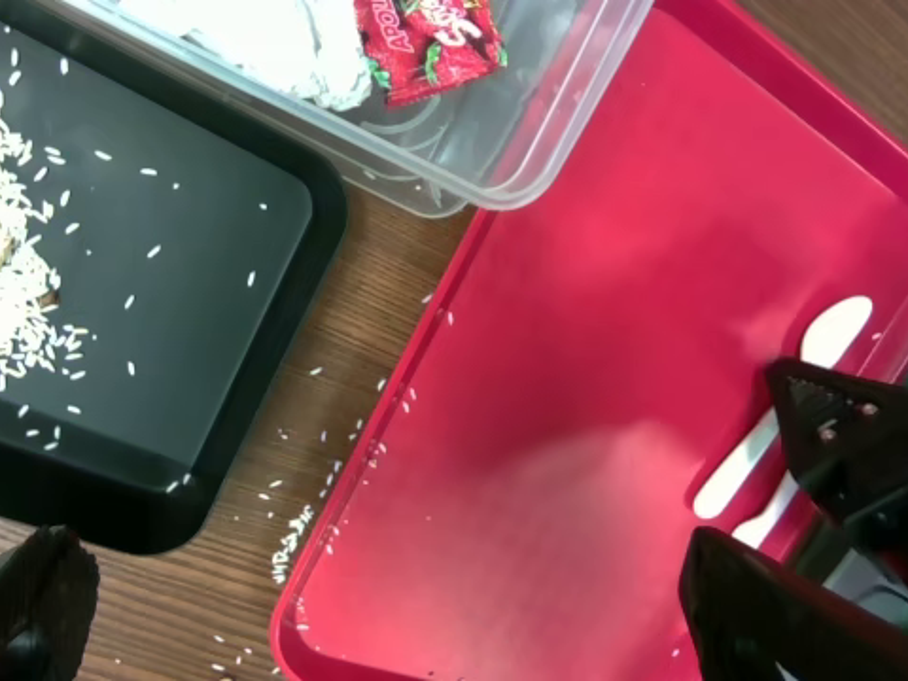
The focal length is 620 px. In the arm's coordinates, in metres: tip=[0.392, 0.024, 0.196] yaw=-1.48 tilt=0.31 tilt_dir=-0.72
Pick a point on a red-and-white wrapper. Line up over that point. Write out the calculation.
Red-and-white wrapper: at (426, 38)
Spot straight below the gripper: (290, 317)
Gap right in the picture ≈ 0.050 m
Gap up in the picture ≈ 0.110 m
Picture right, in the arm's axes = (cos(yaw), sin(yaw)) = (cos(-1.48), sin(-1.48)) = (0.091, -0.996)
Picture up, in the arm's axes = (-sin(yaw), cos(yaw)) = (0.996, 0.091)
Move = gap right * picture right + gap up * picture up = 0.050 * (0.091, -0.996) + 0.110 * (0.996, 0.091) = (0.114, -0.040) m
New position = tip + move = (0.392, 0.024) + (0.114, -0.040) = (0.506, -0.016) m
Length of the move = sqrt(0.114^2 + (-0.040)^2) = 0.121 m
Lined up already (within 0.02 m)? 0.121 >= 0.02, so no
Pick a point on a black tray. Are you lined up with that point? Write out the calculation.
Black tray: at (201, 246)
Spot straight below the gripper: (290, 317)
Gap right in the picture ≈ -0.037 m
Gap up in the picture ≈ 0.032 m
Picture right, in the arm's axes = (cos(yaw), sin(yaw)) = (cos(-1.48), sin(-1.48)) = (0.091, -0.996)
Picture up, in the arm's axes = (-sin(yaw), cos(yaw)) = (0.996, 0.091)
Move = gap right * picture right + gap up * picture up = -0.037 * (0.091, -0.996) + 0.032 * (0.996, 0.091) = (0.029, 0.040) m
New position = tip + move = (0.392, 0.024) + (0.029, 0.040) = (0.421, 0.064) m
Length of the move = sqrt(0.029^2 + 0.040^2) = 0.049 m
Lined up (within 0.02 m)? 0.049 >= 0.02, so no
